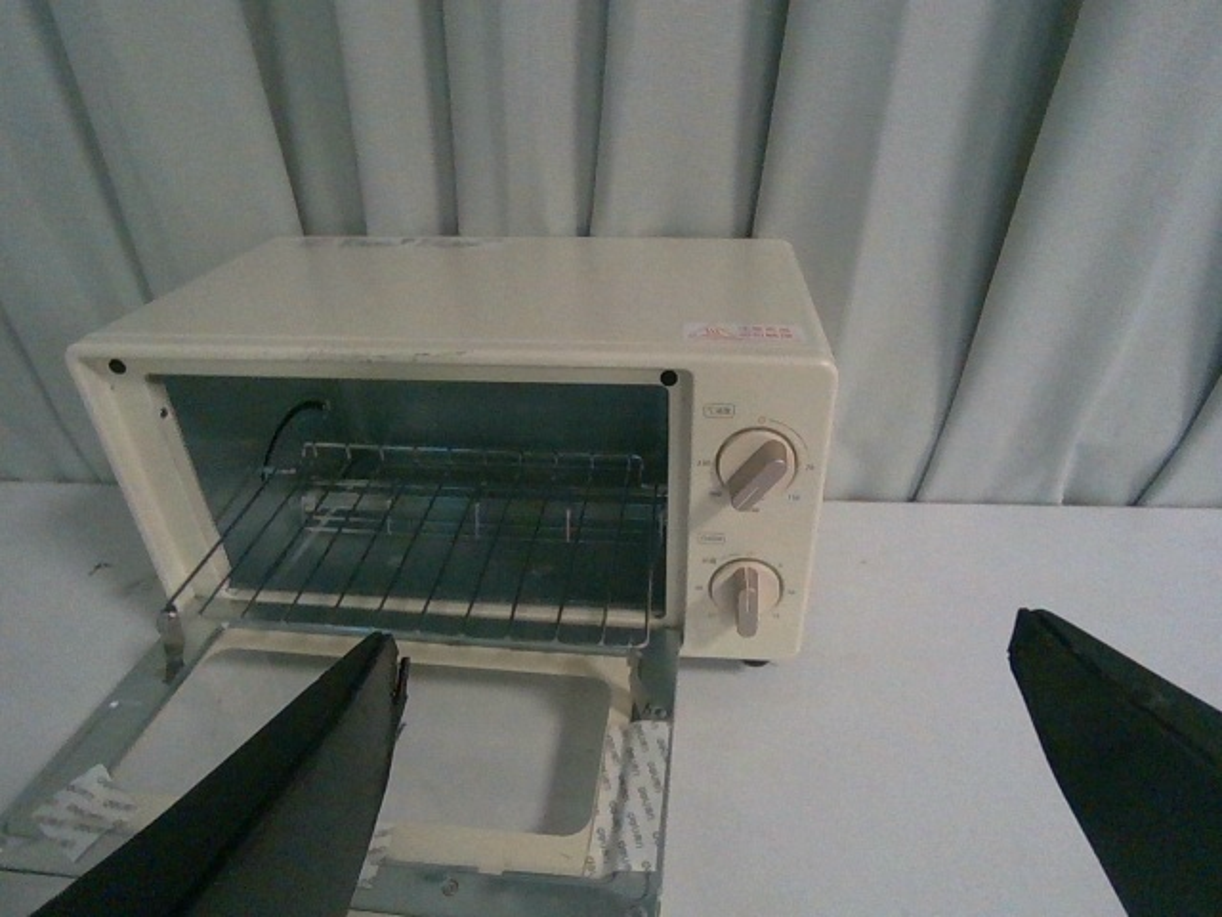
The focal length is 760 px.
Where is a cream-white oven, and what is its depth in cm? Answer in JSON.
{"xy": [527, 457], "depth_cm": 55.7}
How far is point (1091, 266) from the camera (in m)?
0.47
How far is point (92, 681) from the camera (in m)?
0.45
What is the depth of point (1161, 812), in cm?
7.6
